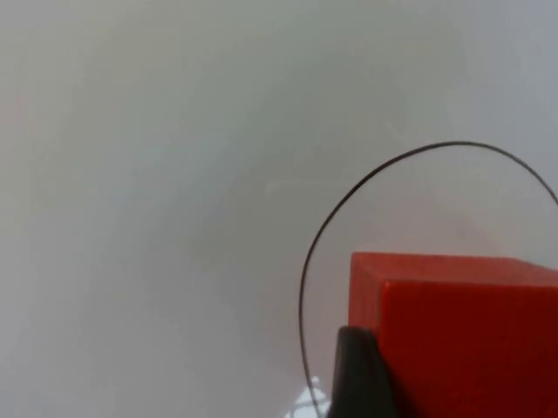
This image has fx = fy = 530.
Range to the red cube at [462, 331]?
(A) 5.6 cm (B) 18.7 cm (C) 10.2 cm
C
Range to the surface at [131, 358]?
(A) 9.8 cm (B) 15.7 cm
B
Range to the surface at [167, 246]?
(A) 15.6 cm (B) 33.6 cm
A
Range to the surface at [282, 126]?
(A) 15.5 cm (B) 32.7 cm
A
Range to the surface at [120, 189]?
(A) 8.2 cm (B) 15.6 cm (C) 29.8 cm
B
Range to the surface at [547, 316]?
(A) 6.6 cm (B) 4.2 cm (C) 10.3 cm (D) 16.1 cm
C
